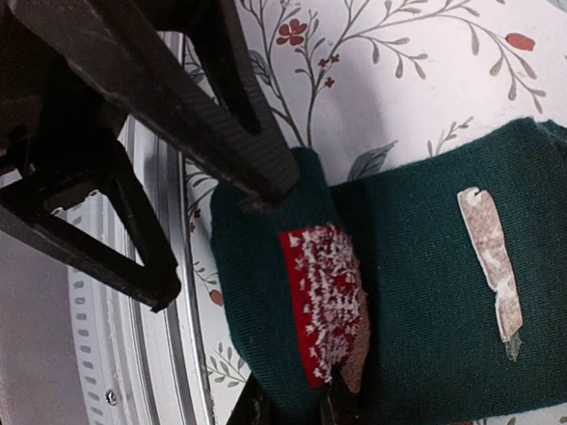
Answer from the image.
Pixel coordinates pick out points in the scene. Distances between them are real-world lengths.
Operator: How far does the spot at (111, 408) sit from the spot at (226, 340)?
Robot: 116 millimeters.
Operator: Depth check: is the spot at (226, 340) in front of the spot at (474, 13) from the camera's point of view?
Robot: No.
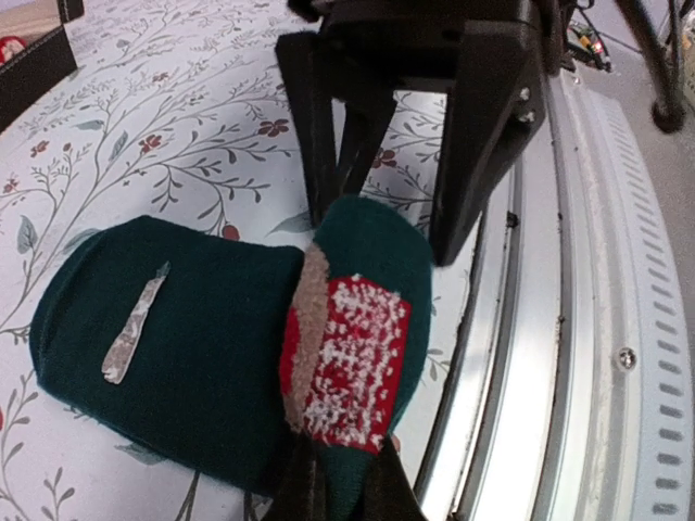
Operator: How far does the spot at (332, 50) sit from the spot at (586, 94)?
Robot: 277 millimeters.
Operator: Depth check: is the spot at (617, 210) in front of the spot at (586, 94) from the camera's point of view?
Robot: Yes.
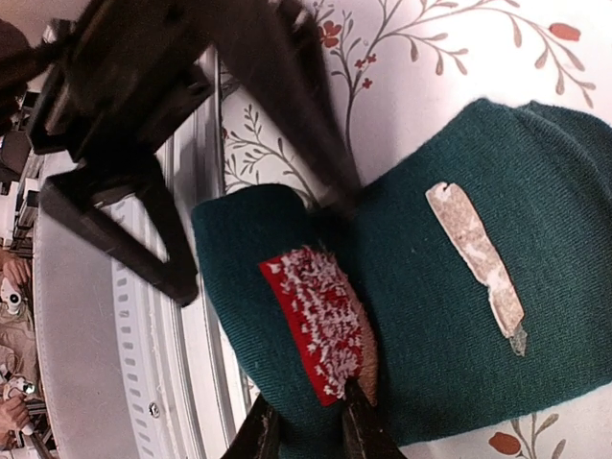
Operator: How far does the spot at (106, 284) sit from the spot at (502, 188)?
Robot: 254 millimeters.
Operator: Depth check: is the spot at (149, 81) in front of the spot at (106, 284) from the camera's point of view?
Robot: Yes.
